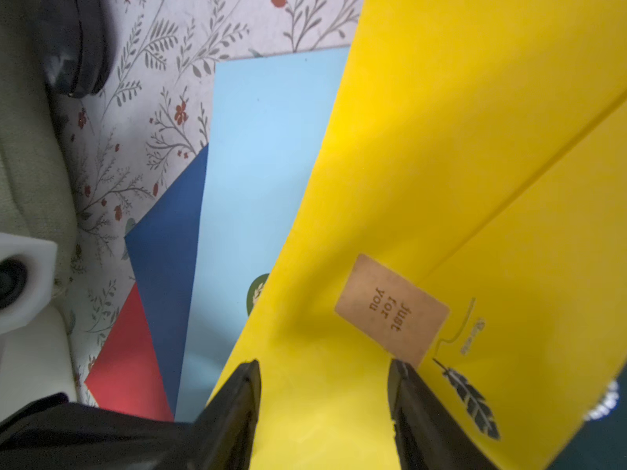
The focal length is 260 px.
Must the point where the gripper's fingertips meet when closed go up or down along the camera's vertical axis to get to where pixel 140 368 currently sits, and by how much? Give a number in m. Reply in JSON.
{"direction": "down", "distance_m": 0.037}

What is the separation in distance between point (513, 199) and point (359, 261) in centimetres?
5.5

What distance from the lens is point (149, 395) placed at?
184 mm

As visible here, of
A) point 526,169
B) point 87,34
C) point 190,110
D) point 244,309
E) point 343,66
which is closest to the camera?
point 526,169

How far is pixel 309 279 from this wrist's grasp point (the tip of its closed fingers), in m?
0.037

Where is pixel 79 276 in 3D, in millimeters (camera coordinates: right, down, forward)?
(-211, 35, 247)

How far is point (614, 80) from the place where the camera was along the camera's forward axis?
0.069 metres

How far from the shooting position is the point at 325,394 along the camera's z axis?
0.114 m

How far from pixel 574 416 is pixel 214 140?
18.3cm

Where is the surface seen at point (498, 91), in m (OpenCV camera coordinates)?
(0.060, -0.043, 0.082)

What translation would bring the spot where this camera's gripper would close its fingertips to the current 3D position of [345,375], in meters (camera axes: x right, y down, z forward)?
(0.009, 0.005, 0.014)

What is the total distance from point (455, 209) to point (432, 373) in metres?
0.055

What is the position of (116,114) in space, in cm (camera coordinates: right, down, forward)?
(-15.2, -8.7, 20.7)

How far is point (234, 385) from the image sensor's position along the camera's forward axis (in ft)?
0.271

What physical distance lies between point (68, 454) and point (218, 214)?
102mm

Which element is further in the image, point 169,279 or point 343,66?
point 169,279

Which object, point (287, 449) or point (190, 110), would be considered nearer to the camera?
point (287, 449)

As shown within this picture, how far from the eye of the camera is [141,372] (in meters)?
0.188

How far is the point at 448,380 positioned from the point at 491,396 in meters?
0.013

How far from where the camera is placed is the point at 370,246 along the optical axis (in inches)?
4.07

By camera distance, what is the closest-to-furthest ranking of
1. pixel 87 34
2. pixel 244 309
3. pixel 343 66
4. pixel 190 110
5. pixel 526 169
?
pixel 526 169 → pixel 343 66 → pixel 244 309 → pixel 190 110 → pixel 87 34

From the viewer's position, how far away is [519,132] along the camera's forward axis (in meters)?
0.080

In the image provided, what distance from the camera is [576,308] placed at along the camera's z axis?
0.243ft

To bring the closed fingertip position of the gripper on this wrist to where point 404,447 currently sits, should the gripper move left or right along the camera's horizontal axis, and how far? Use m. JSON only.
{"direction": "right", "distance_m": 0.023}

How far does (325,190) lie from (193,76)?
0.381ft

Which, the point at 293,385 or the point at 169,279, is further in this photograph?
the point at 169,279

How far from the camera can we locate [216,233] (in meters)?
0.152
